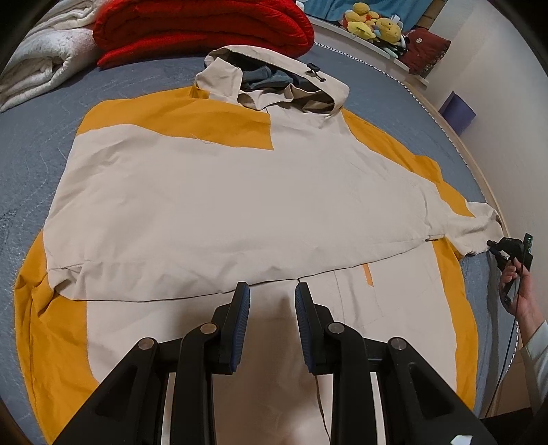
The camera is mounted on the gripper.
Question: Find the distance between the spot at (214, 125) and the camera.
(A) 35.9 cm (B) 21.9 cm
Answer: B

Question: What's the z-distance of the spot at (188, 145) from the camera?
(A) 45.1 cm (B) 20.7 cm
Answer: B

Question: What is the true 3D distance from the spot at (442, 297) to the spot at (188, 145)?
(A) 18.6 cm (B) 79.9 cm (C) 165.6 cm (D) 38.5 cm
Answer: D

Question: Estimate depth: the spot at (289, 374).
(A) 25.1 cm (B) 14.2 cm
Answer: B

